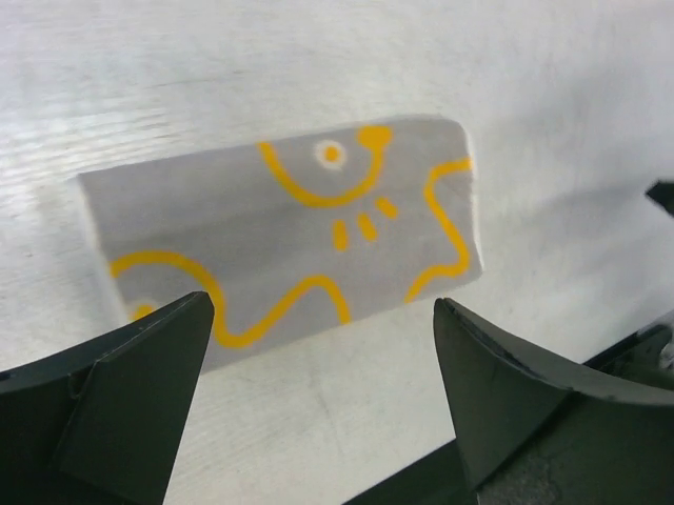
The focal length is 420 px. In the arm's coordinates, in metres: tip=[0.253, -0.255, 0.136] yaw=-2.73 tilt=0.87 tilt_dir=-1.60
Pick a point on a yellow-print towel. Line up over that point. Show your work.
Yellow-print towel: pixel (310, 234)
Going straight down, the gripper lands at: (241, 263)
Gap right in the image ≈ 0.046 m
Gap up in the image ≈ 0.017 m
Image right, in the arm's axes = (cos(yaw), sin(yaw)) = (cos(-2.73), sin(-2.73)) = (-0.916, -0.400)
Image up, in the arm's axes = (-sin(yaw), cos(yaw)) = (0.400, -0.916)
Move = gap right × image right + gap up × image up = 0.046 × (-0.916, -0.400) + 0.017 × (0.400, -0.916) = (-0.035, -0.034) m
New position = tip + move = (0.253, -0.255) + (-0.035, -0.034) = (0.218, -0.289) m
Length of the move = √((-0.035)² + (-0.034)²) = 0.049 m
Already lined up (within 0.02 m)? 0.049 ≥ 0.02, so no
